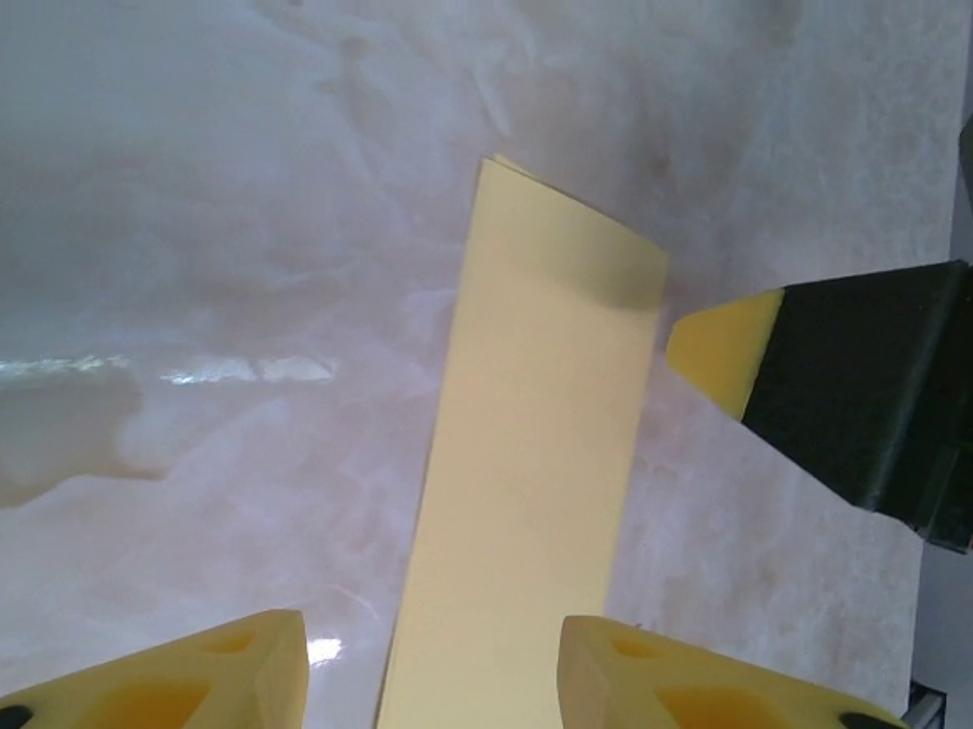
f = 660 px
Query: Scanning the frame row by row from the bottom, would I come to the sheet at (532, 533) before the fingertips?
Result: No.
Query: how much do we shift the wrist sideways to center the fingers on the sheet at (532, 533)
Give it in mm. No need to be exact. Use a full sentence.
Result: In the left-right direction, the sheet at (532, 533) is displaced from the claw by 32 millimetres right.
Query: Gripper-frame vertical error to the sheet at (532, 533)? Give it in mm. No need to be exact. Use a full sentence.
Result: The up/down offset of the sheet at (532, 533) from the tool axis, in gripper coordinates, is 61 millimetres down.
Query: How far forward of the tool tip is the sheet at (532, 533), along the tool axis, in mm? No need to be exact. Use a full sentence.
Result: The approach depth from the fingertips to the sheet at (532, 533) is about 107 millimetres.
